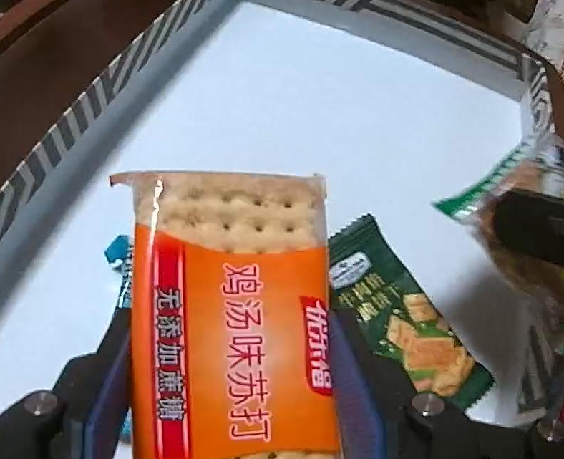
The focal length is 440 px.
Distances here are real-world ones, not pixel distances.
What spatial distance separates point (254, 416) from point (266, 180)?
6.8cm

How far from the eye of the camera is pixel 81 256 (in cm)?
17.7

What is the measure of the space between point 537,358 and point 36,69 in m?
0.318

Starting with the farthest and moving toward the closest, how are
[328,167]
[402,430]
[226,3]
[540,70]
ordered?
[226,3]
[540,70]
[328,167]
[402,430]

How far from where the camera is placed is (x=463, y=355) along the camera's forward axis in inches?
6.68

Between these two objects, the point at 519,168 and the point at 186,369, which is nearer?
the point at 186,369

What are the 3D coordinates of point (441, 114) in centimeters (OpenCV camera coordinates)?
(10.0, -6.9, 25.3)

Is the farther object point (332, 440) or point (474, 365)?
point (474, 365)

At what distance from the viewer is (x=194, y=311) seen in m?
0.109

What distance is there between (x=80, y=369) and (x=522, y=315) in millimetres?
189

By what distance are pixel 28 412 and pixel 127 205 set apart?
0.134 meters

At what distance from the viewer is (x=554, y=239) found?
107 mm

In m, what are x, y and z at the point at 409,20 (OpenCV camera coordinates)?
(0.088, -0.136, 0.259)

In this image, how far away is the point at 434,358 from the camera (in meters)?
0.167

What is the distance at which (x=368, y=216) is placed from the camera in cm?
19.6

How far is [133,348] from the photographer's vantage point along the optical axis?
0.336 feet

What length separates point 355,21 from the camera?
0.893 feet

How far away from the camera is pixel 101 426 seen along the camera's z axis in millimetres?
77

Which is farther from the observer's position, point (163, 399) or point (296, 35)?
point (296, 35)

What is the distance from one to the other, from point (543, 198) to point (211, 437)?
109 millimetres

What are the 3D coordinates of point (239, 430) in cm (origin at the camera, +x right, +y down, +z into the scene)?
(-0.9, 5.0, 10.1)

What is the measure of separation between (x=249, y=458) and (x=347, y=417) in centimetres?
2.6

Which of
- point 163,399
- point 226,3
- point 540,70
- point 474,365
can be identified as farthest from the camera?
point 226,3
